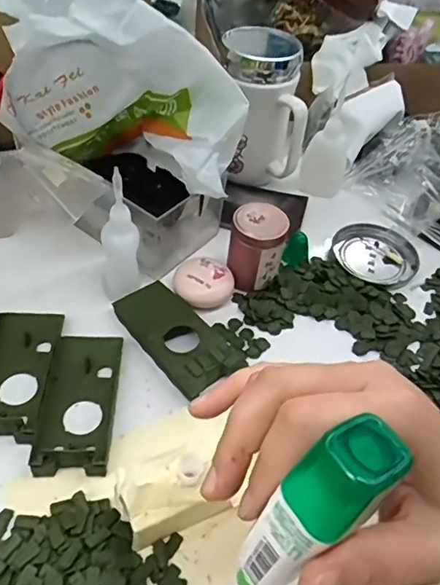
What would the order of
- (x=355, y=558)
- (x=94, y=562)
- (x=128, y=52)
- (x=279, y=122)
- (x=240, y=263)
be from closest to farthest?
(x=355, y=558) → (x=94, y=562) → (x=128, y=52) → (x=240, y=263) → (x=279, y=122)

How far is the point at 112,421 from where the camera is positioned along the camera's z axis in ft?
1.20

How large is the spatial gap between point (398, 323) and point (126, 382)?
223 mm

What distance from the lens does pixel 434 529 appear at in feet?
0.64

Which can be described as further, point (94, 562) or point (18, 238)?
point (18, 238)

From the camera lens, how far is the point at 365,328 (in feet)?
1.42

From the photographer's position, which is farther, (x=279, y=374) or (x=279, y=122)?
(x=279, y=122)

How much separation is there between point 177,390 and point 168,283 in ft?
0.32

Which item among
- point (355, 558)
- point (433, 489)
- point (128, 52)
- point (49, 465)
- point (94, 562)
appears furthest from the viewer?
point (128, 52)

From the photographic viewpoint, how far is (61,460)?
1.088 ft

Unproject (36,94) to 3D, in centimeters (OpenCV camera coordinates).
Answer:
(-14.0, -15.1, 39.6)

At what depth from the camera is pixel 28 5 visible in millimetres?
317

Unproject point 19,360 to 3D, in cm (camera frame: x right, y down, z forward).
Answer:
(-14.4, 4.8, 38.5)

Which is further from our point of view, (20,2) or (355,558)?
(20,2)

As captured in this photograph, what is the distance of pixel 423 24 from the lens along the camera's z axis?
607 millimetres

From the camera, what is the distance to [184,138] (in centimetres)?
41.9

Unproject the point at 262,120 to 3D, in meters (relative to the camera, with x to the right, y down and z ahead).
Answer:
(0.040, -0.164, 0.497)

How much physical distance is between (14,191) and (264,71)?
0.806 feet

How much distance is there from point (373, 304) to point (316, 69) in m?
0.30

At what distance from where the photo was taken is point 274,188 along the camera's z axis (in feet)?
1.82

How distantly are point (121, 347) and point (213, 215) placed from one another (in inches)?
6.17

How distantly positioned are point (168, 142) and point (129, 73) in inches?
2.44

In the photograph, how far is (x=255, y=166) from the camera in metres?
0.53
